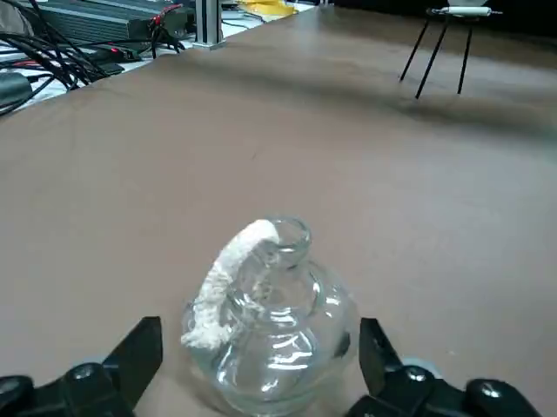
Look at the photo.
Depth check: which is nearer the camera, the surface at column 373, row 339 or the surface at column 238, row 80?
The surface at column 373, row 339
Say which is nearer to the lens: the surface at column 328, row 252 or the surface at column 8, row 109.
The surface at column 328, row 252
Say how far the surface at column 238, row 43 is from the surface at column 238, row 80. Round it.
29 cm
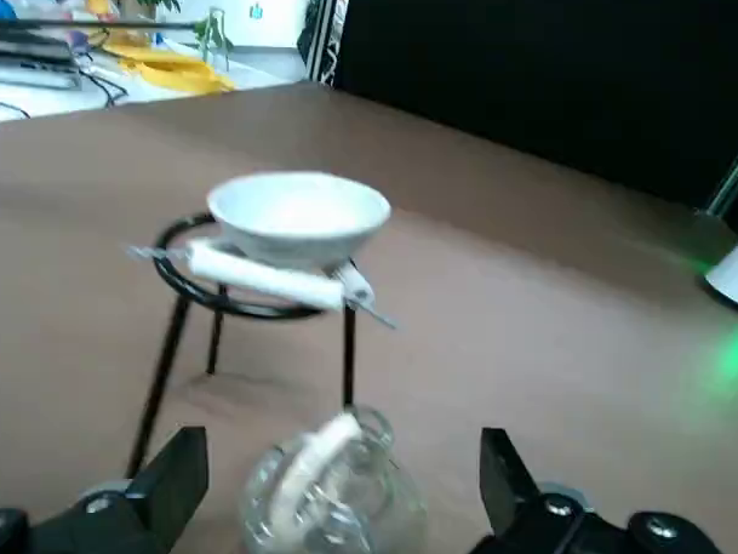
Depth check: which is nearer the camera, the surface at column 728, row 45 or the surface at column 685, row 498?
The surface at column 685, row 498
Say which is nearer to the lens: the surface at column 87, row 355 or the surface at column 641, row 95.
The surface at column 87, row 355
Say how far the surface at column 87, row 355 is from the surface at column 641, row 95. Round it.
131 cm
